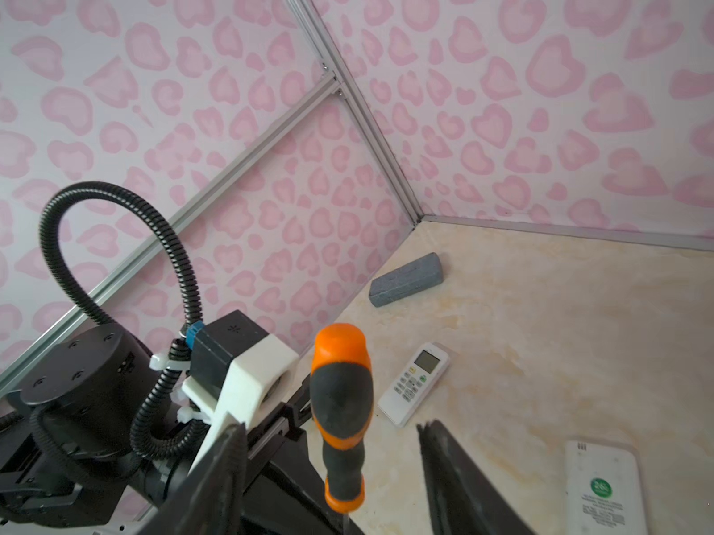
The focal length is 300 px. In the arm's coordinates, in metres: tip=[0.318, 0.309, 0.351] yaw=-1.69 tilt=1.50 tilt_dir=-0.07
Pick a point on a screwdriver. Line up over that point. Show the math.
Screwdriver: at (339, 383)
Going straight down, the gripper lands: below the picture
Error right in the picture ≈ 0.007 m
Error up in the picture ≈ 0.015 m
Picture right, in the arm's axes = (cos(yaw), sin(yaw)) = (cos(-1.69), sin(-1.69)) = (-0.119, -0.993)
Picture up, in the arm's axes = (-sin(yaw), cos(yaw)) = (0.993, -0.119)
Move = error right × picture right + error up × picture up = 0.007 × (-0.119, -0.993) + 0.015 × (0.993, -0.119) = (0.014, -0.009) m
New position = tip + move = (0.318, 0.309) + (0.014, -0.009) = (0.332, 0.300) m
Distance to move = √(0.014² + (-0.009)²) = 0.017 m
Already lined up (within 0.02 m)? 0.017 < 0.02, so yes
